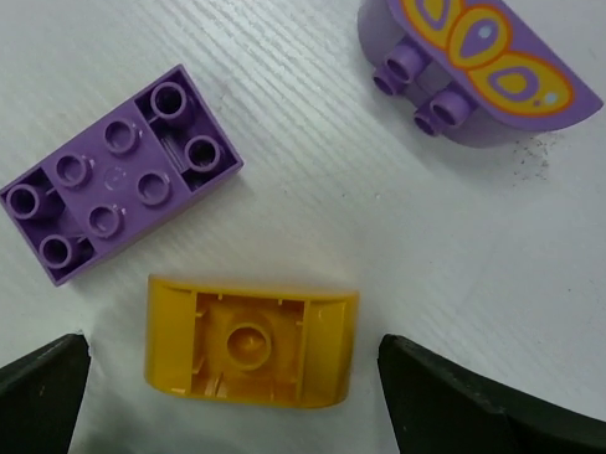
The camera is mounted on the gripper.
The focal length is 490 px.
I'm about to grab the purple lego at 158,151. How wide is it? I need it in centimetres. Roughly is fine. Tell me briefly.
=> From the image, the width of the purple lego at 158,151 is estimated at 3 centimetres.
